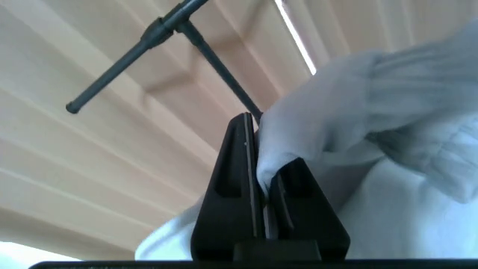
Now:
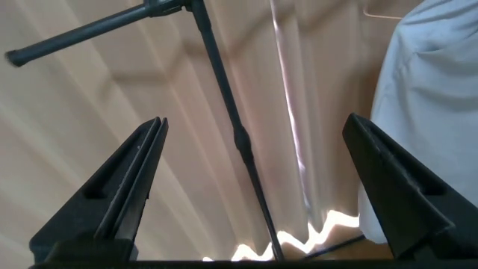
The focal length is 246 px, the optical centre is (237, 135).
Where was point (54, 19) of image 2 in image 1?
[91, 57]
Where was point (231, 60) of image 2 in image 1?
[245, 42]
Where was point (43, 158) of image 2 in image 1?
[121, 159]
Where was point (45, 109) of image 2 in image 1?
[109, 124]
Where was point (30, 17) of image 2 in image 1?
[76, 61]
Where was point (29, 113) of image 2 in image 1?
[100, 130]
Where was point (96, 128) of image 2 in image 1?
[150, 129]
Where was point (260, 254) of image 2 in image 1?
hidden
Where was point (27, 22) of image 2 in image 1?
[76, 65]
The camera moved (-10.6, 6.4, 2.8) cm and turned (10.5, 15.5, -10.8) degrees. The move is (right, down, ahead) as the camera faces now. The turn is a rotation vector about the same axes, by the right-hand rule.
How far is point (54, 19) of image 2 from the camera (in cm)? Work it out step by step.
Same point in image 1: (91, 57)
Lens distortion: small
With the camera's turn undone = (91, 57) rotated by (-10.5, -15.5, 10.8) degrees = (12, 56)
Disparity in x = 12 - 54 = -42 px
Pixels from centre = 12 - 237 = -225 px
Depth = (focal length * move right - pixels from centre * move ahead) / disparity = (246 * (-10.6) - (-225) * 2.8) / (-42) = (-2607.6 - (-630)) / (-42) = -1977.6 / (-42) = 47.1 cm
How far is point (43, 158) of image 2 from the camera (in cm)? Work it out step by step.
Same point in image 1: (121, 159)
Lens distortion: small
With the camera's turn undone = (121, 159) rotated by (-10.5, -15.5, 10.8) degrees = (12, 180)
Disparity in x = 12 - 43 = -31 px
Pixels from centre = 12 - 237 = -225 px
Depth = (focal length * move right - pixels from centre * move ahead) / disparity = (246 * (-10.6) - (-225) * 2.8) / (-31) = (-2607.6 - (-630)) / (-31) = -1977.6 / (-31) = 63.8 cm
